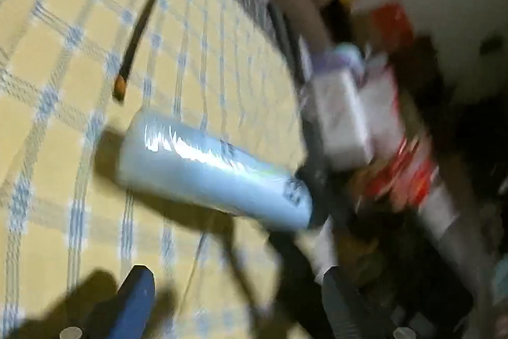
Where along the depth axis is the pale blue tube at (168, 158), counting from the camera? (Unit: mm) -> 131
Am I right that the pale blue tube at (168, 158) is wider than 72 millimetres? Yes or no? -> no
